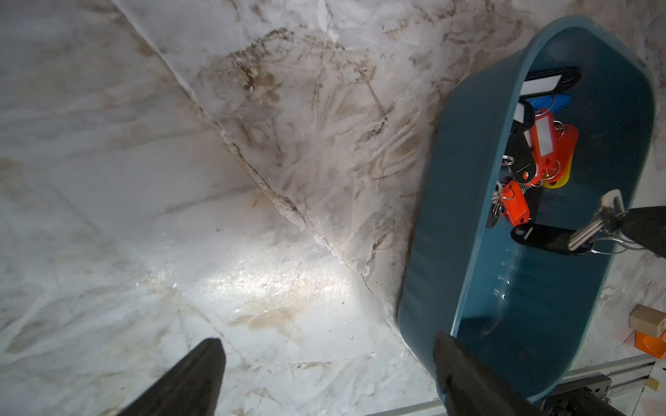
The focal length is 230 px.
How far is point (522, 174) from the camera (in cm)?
20.3
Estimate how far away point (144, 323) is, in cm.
14.0
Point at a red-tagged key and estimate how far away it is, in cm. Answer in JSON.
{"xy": [514, 202], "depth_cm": 20.9}
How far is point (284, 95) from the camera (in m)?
0.141
